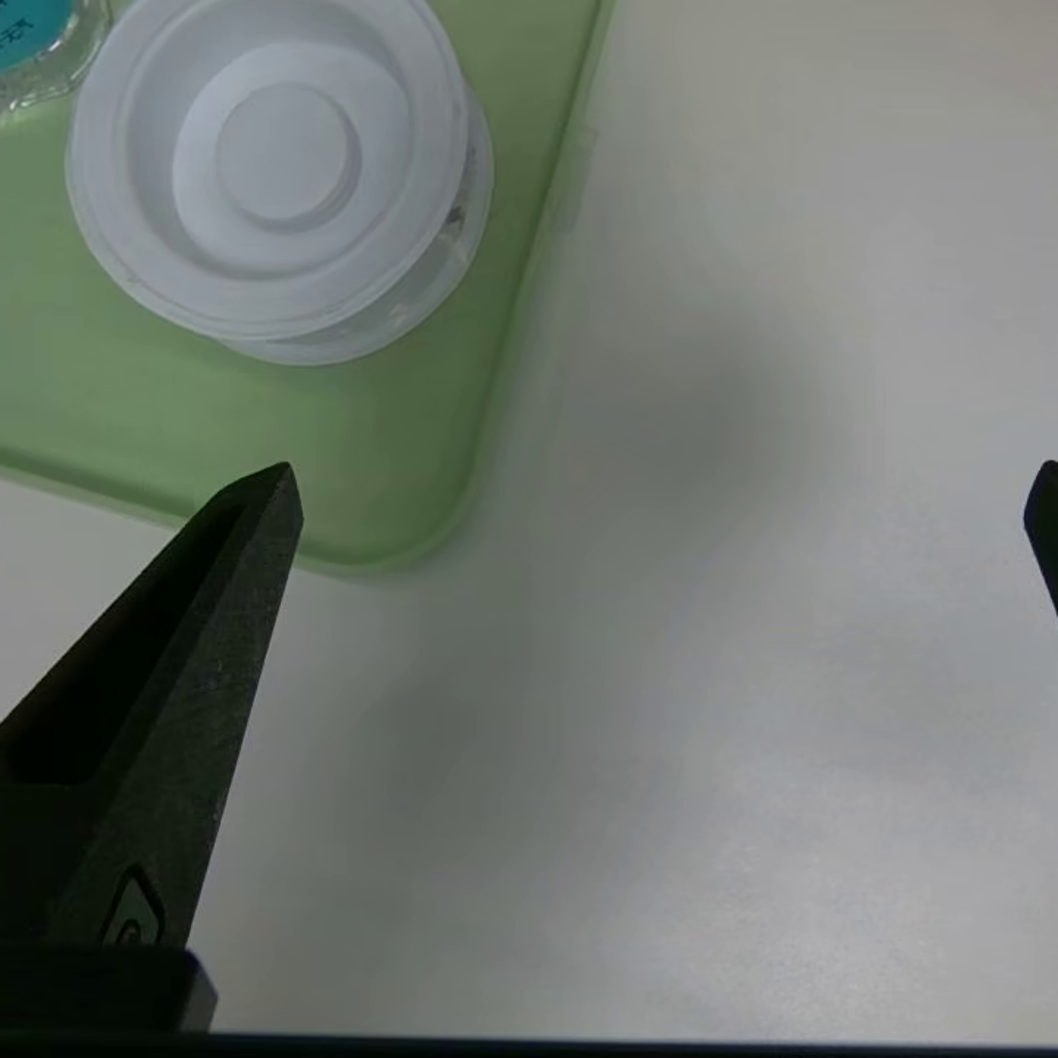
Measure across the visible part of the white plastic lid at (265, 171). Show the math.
Actual size ≈ 10.3 cm
Edge pixels: (68, 171), (462, 171)
Apparent size = 462 - 68 = 394 px
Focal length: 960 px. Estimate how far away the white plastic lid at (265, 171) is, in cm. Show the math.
Depth = focal length × actual size / apparent size = 960 × 10.3 / 394 = 25.1 cm
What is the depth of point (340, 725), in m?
0.268
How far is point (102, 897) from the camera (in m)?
0.069
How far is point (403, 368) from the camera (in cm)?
27.0
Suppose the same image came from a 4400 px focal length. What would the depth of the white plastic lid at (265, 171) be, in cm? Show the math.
Depth = focal length × actual size / apparent size = 4400 × 10.3 / 394 = 115.0 cm
